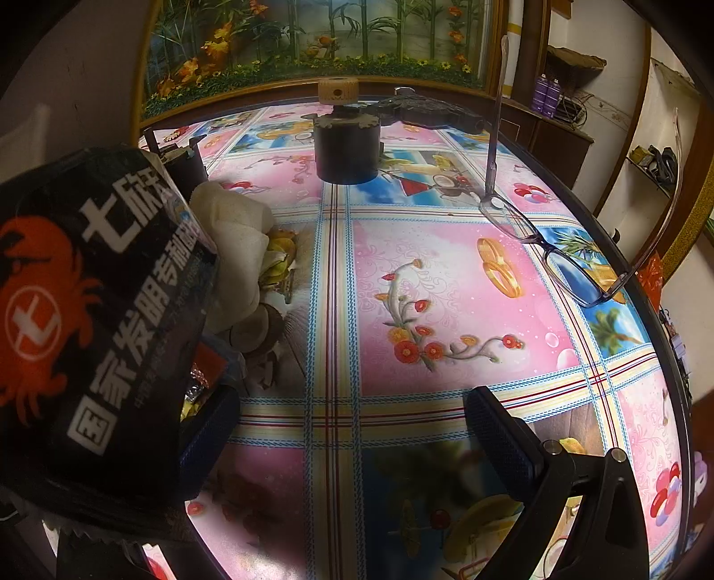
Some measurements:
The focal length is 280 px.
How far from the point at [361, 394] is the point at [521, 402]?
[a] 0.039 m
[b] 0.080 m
b

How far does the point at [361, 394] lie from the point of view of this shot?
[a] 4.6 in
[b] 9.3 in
a

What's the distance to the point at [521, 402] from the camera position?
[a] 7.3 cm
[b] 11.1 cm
b

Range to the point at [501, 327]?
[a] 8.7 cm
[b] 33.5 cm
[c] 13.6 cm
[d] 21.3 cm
c

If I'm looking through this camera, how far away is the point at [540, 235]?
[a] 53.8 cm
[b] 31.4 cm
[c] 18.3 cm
c

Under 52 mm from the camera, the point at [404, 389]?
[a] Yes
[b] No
b

